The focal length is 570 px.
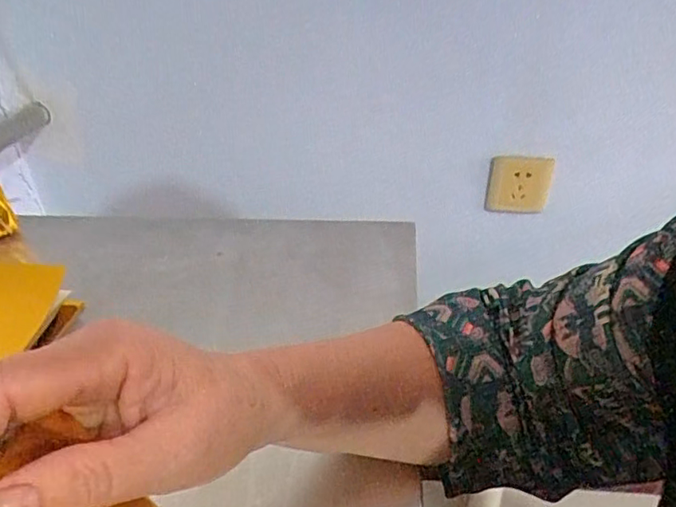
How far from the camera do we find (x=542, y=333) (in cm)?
32.4

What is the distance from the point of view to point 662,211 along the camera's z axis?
848mm

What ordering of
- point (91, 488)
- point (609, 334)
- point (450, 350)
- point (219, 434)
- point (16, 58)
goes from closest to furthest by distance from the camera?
point (91, 488) → point (219, 434) → point (609, 334) → point (450, 350) → point (16, 58)

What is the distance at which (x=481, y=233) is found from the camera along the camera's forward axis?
88.2cm

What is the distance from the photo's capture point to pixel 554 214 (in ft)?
2.776

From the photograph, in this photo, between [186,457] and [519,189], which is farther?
[519,189]

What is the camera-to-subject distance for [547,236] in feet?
2.887

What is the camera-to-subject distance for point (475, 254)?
0.903 m

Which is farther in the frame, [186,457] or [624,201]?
[624,201]

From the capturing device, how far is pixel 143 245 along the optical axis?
552 millimetres

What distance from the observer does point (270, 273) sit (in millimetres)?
522

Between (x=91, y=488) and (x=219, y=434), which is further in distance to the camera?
(x=219, y=434)

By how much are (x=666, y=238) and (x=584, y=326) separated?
0.060m

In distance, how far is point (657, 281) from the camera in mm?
277

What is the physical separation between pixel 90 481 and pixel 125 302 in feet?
1.092

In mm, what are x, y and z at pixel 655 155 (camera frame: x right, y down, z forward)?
(454, -141, 808)

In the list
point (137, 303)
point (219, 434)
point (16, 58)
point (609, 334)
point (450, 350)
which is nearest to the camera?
point (219, 434)

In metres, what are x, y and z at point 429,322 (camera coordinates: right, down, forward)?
(0.056, 0.042, 0.345)

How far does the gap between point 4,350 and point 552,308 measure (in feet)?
1.431

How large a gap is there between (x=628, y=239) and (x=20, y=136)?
0.920m

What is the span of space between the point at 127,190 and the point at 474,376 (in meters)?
0.771

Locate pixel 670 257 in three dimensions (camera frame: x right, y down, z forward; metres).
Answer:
(0.161, 0.002, 0.273)

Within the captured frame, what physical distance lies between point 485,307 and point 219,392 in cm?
20.3
